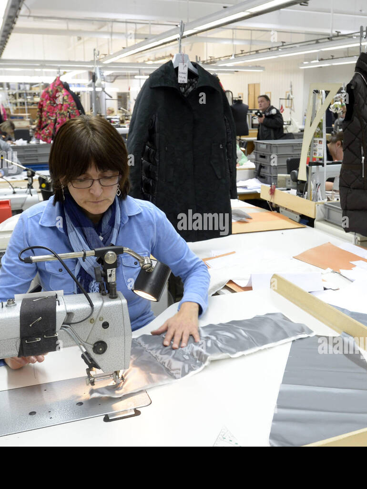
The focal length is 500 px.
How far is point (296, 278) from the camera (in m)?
2.047
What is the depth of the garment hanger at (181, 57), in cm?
267.2
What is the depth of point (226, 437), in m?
1.047
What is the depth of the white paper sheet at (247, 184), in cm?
481.2
